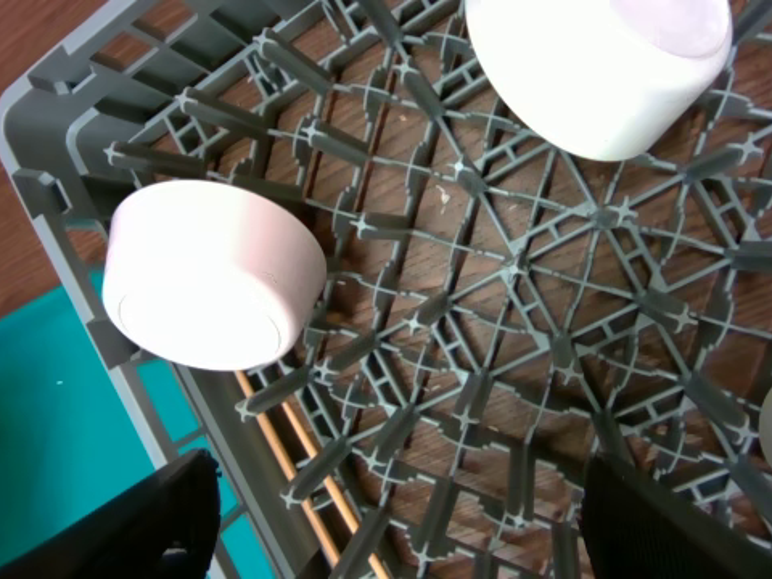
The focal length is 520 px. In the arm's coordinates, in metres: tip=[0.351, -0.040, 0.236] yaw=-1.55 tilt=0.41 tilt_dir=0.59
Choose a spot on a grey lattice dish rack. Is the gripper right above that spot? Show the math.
Grey lattice dish rack: at (401, 158)
Where the gripper would land: (488, 312)
Gap right in the picture: about -0.056 m
Gap up in the picture: about 0.096 m
Picture right, in the arm's axes = (cos(yaw), sin(yaw)) = (cos(-1.55), sin(-1.55)) = (0.021, -1.000)
Picture up, in the arm's axes = (-sin(yaw), cos(yaw)) = (1.000, 0.021)
Move = gap right * picture right + gap up * picture up = -0.056 * (0.021, -1.000) + 0.096 * (1.000, 0.021) = (0.095, 0.058) m
New position = tip + move = (0.351, -0.040) + (0.095, 0.058) = (0.446, 0.018) m
Length of the move = sqrt(0.095^2 + 0.058^2) = 0.111 m
Lined up (within 0.02 m)? 0.111 >= 0.02, so no
